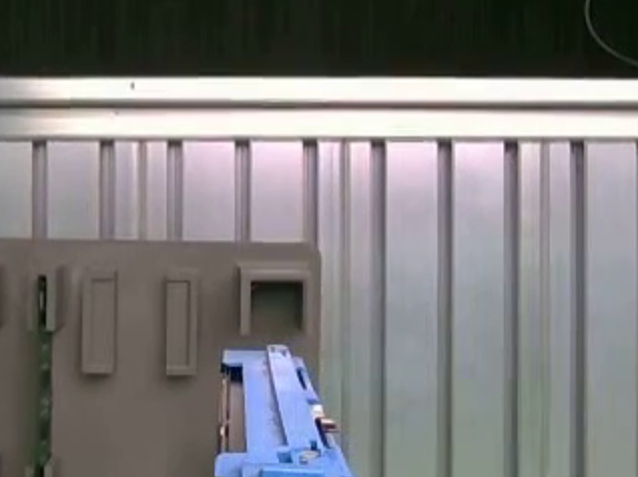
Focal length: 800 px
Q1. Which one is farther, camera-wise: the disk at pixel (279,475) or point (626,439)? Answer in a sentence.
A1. It's point (626,439).

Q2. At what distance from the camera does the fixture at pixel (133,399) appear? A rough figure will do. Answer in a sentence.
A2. It's 0.45 meters away.

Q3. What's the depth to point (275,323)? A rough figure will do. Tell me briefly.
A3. 0.46 meters or so.

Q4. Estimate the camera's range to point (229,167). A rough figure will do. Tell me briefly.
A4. 0.46 meters, roughly.

